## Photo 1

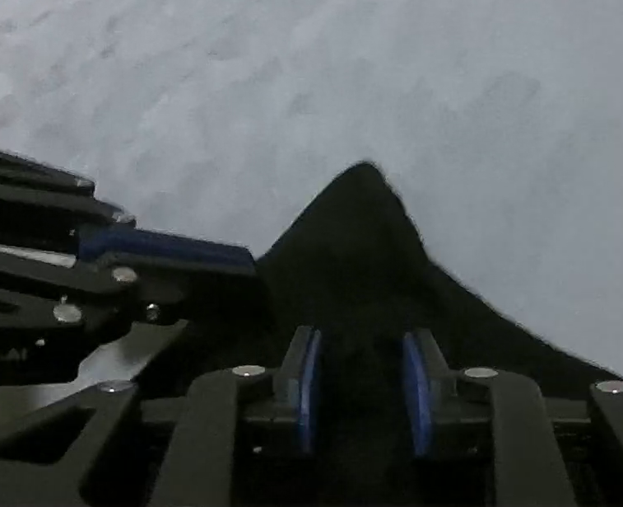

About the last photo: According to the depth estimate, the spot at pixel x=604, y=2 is 296 millimeters from the camera.
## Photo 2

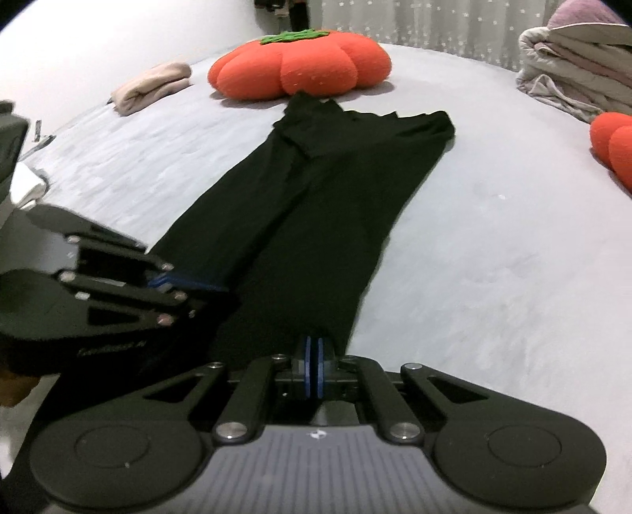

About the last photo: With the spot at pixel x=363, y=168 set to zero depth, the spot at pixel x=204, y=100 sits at 253 millimeters.
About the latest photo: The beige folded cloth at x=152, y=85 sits 583 millimeters from the camera.
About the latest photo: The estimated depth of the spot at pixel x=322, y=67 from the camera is 389 millimeters.
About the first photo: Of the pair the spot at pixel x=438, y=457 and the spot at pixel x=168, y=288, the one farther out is the spot at pixel x=168, y=288.
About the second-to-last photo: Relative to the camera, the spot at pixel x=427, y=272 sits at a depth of 189 millimeters.
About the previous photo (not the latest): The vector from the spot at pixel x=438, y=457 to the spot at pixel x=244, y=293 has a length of 105 millimeters.
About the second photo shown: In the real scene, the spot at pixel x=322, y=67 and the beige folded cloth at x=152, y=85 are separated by 526 millimeters, point to point.
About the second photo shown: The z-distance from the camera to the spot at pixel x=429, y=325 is 168 millimeters.
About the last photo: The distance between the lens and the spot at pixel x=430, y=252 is 206 millimeters.
